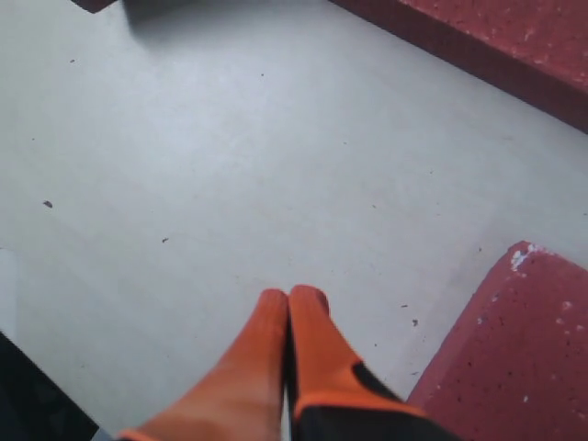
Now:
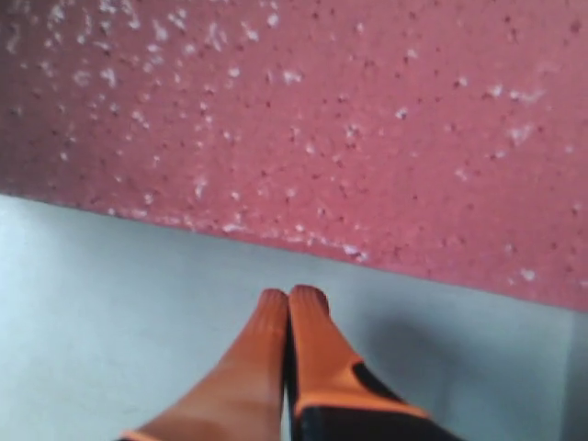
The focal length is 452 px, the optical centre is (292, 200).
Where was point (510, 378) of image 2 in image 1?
out of view
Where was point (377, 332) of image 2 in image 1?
out of view
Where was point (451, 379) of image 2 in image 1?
out of view
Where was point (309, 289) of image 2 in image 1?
on the gripper
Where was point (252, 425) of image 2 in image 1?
on the gripper
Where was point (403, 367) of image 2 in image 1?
out of view
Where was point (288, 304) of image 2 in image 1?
on the gripper
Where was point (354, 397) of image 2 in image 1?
on the gripper
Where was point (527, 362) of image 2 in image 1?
out of view
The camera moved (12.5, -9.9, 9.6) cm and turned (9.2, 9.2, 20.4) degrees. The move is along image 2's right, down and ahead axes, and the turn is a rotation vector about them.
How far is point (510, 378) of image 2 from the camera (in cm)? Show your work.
Match in image 1: out of view, so can't triangulate
Depth ≈ 14.2 cm
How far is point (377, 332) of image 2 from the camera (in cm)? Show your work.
Match in image 1: out of view, so can't triangulate
Depth ≈ 15.0 cm
